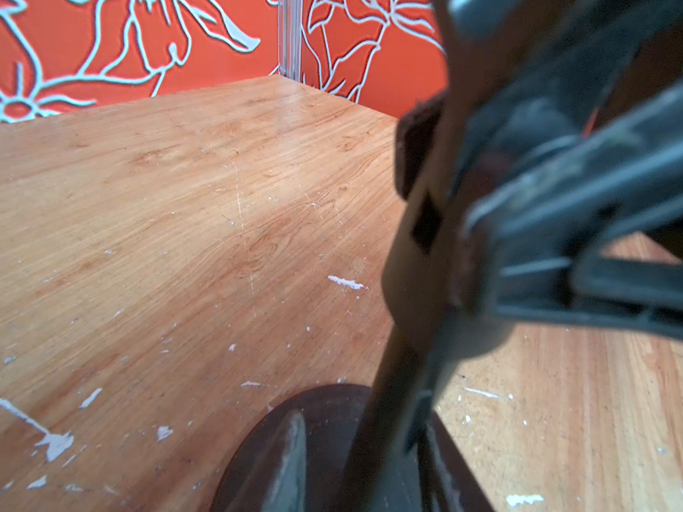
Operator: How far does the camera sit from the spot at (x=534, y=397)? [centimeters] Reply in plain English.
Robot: That's 20.0 cm.
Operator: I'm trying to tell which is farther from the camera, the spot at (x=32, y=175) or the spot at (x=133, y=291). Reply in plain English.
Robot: Probably the spot at (x=32, y=175).
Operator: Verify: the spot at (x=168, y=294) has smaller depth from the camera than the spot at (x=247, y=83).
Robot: Yep.
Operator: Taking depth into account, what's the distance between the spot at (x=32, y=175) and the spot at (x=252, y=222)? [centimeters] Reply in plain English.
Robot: I get 20.3 cm.
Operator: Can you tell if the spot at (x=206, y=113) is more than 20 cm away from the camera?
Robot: Yep.
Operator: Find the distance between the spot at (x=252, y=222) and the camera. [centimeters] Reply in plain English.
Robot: Close to 29.6 cm.
